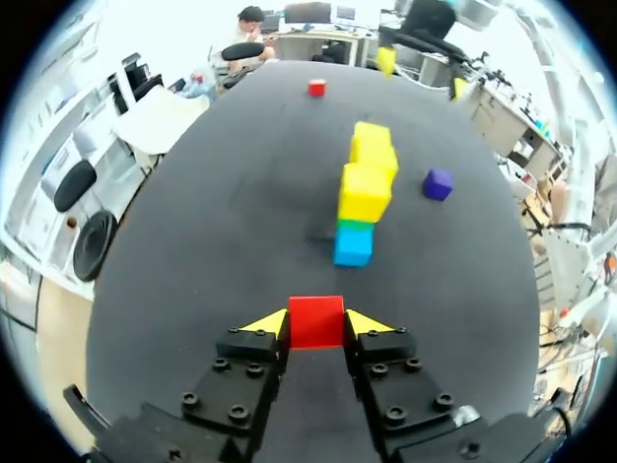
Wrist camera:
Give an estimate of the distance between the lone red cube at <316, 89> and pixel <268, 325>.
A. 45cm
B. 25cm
A.
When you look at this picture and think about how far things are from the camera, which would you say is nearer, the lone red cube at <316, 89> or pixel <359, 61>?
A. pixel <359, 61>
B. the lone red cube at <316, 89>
B.
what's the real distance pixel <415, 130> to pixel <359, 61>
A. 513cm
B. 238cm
B.
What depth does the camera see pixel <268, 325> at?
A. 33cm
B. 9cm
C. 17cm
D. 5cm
B.
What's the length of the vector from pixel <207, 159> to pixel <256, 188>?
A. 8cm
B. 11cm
B.
